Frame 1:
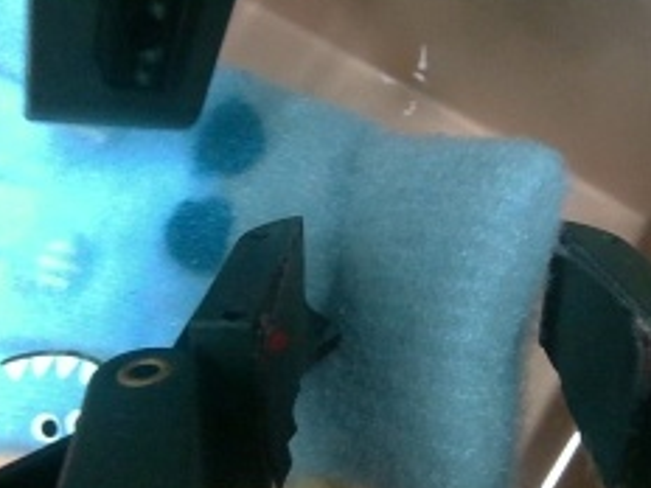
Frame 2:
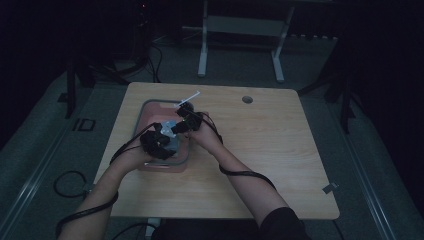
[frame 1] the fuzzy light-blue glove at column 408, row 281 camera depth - 10 centimeters
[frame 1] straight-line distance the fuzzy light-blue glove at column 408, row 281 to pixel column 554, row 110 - 7 centimeters
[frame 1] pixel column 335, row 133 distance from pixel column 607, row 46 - 6 centimeters
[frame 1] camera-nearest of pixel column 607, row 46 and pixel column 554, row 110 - Pixel column 607, row 46
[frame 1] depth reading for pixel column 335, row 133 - 11 centimeters
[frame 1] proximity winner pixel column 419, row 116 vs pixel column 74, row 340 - Pixel column 74, row 340
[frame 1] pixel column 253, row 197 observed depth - 11 centimeters
